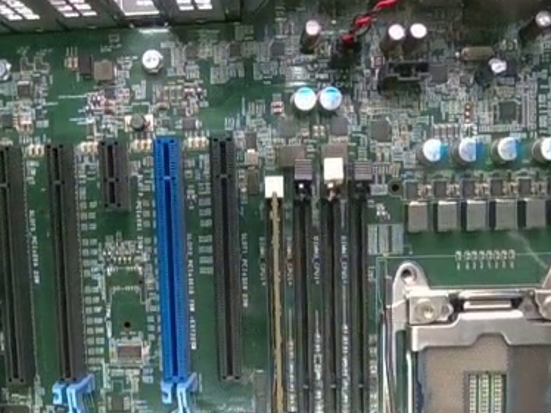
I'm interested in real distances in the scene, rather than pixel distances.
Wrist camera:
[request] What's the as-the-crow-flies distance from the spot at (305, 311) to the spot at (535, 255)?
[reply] approximately 8.7 centimeters
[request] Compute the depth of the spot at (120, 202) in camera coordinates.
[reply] approximately 20.9 centimeters
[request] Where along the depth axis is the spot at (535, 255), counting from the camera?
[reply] approximately 22.0 centimeters
